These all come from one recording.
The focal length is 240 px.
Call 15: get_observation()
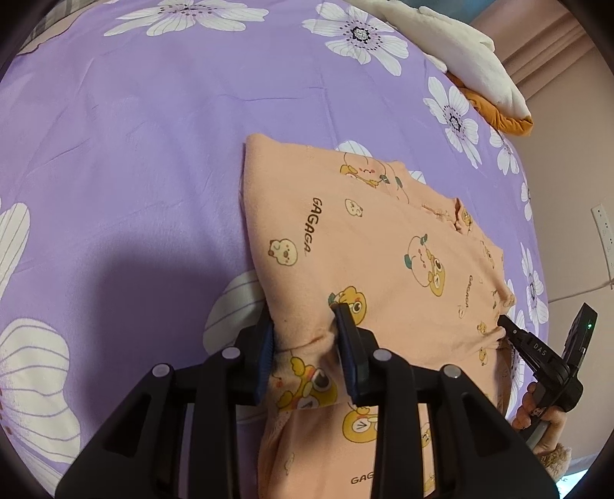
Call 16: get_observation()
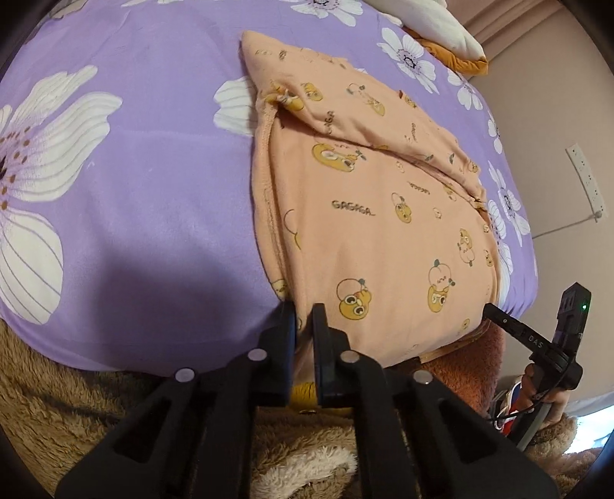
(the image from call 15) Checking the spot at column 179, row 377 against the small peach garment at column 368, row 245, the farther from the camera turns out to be the small peach garment at column 368, row 245.
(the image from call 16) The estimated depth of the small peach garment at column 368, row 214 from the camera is 151mm.
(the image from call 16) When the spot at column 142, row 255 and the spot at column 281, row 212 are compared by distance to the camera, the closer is the spot at column 142, row 255.
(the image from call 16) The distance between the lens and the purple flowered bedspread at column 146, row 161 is 97mm.
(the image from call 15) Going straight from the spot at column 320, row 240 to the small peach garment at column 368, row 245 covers 34mm.
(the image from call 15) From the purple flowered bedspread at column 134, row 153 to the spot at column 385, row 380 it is 162mm.
